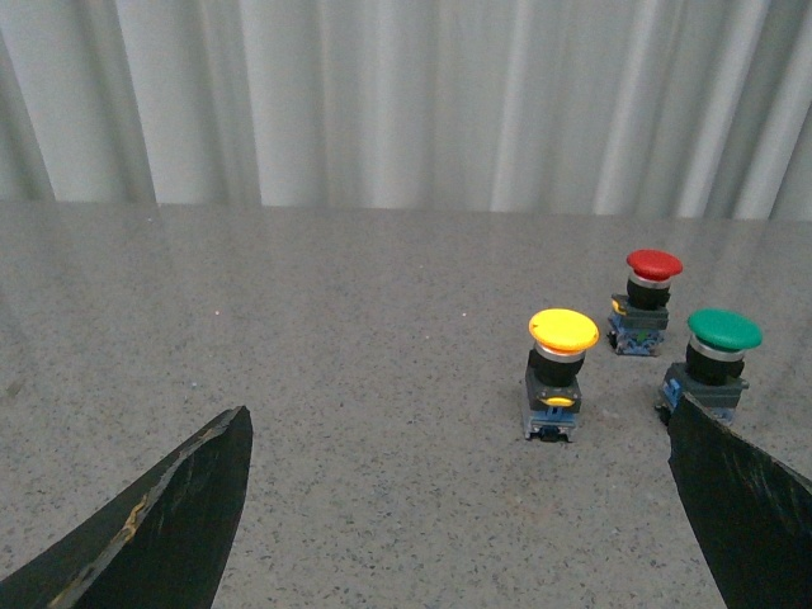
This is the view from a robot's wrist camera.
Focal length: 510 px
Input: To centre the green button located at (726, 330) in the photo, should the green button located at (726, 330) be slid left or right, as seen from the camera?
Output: left
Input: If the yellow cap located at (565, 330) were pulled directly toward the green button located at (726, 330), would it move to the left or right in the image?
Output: right
